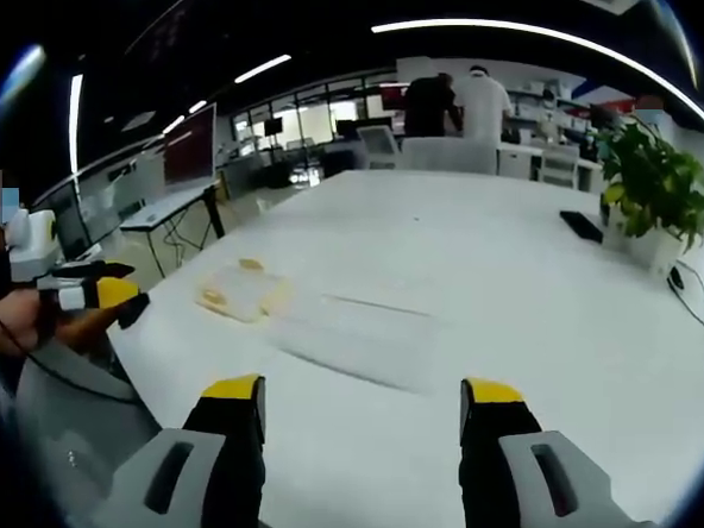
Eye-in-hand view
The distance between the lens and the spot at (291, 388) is 0.235 m.
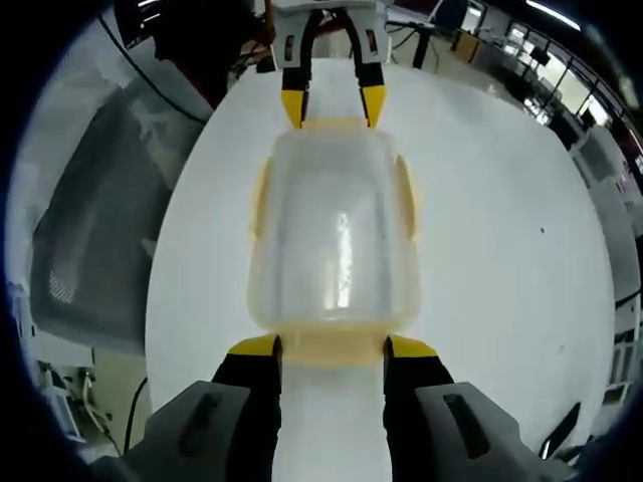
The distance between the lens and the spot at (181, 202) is 0.234 m.
